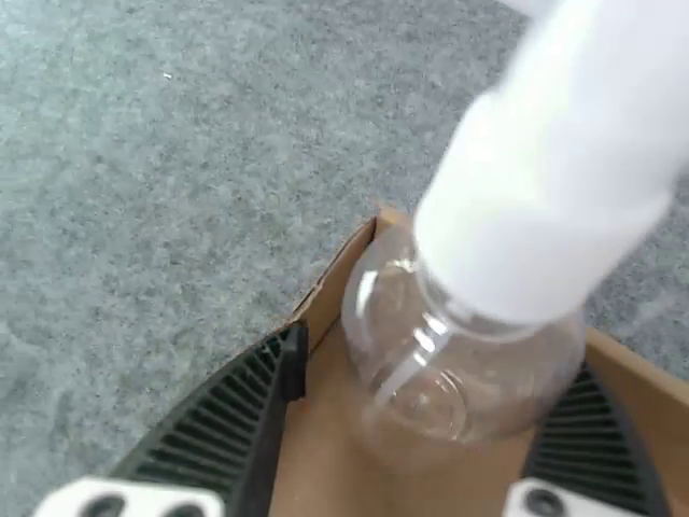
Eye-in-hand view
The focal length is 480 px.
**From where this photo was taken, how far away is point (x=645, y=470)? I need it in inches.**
approximately 3.2 in

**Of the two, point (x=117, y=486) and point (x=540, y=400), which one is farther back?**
point (x=540, y=400)

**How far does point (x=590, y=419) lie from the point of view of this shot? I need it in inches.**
approximately 3.6 in

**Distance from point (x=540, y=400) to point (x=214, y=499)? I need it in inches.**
approximately 2.5 in

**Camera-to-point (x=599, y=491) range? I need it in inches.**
approximately 3.1 in

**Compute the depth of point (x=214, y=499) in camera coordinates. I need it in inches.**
approximately 3.1 in

